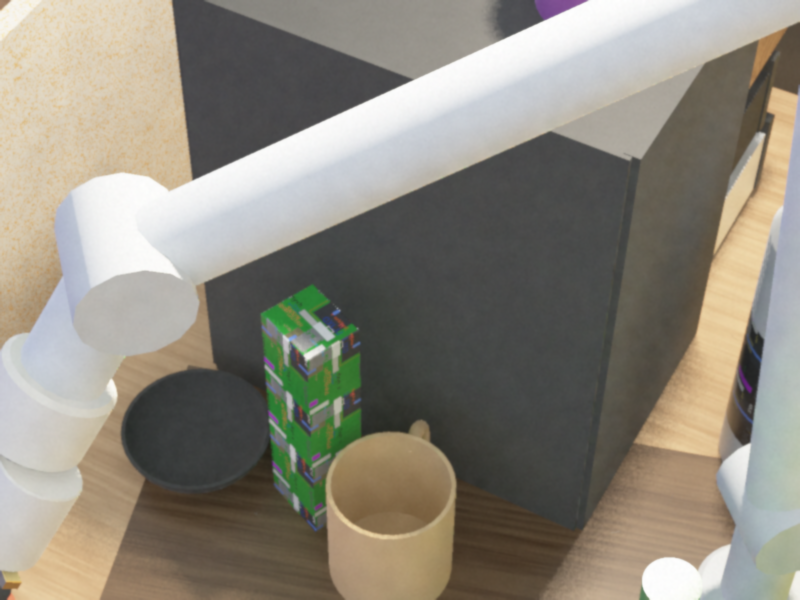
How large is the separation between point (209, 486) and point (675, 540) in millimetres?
337

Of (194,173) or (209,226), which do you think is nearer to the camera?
(209,226)

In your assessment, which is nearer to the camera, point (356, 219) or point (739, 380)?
point (356, 219)

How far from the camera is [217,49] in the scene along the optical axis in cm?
109.4

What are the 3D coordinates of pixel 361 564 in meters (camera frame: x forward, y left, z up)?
(1.173, 0.026, -0.178)

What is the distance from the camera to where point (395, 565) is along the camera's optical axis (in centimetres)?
116.6

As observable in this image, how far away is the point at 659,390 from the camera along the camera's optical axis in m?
1.330

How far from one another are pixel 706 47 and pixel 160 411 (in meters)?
0.660

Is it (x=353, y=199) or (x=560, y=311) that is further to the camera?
(x=560, y=311)

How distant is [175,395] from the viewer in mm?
1320

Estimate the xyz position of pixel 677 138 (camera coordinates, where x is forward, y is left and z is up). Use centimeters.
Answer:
(104.5, -16.6, 9.7)

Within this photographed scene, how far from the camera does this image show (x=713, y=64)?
1057 mm

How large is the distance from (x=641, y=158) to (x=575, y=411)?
24.0 centimetres

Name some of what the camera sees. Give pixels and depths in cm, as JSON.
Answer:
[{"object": "box", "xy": [310, 396], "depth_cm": 113.9}, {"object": "mug", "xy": [391, 503], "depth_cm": 125.8}]

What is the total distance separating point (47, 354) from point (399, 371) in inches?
16.53

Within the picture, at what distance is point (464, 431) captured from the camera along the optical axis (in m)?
1.245

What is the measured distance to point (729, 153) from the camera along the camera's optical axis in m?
1.217

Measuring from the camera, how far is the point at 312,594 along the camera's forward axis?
4.021 feet
